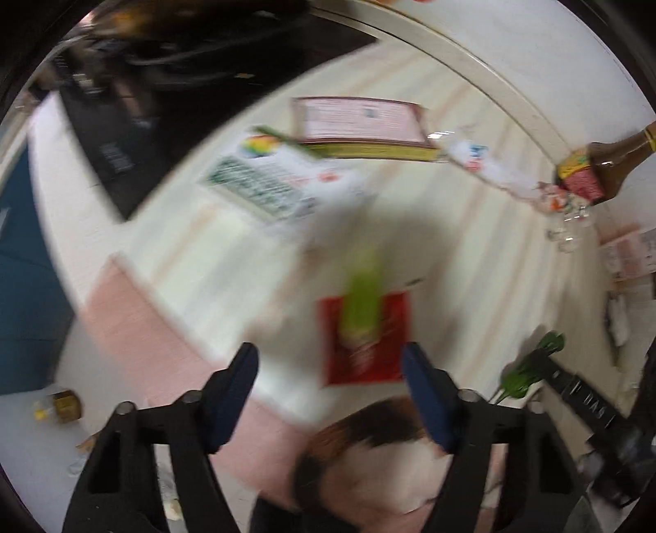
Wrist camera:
Give the depth of the spot at (520, 210) relative to the camera. Tell me briefly.
Roughly 235 mm.
The spot at (267, 379) closer than 300 mm to the lens? Answer yes or no.
yes
How do the spot at (278, 203) and the spot at (399, 87) compare, which is closer to the camera? Tell me briefly.
The spot at (278, 203) is nearer.
which one closer to camera, the spot at (499, 134) or the spot at (296, 273)? Tell me briefly.
The spot at (296, 273), it seems.
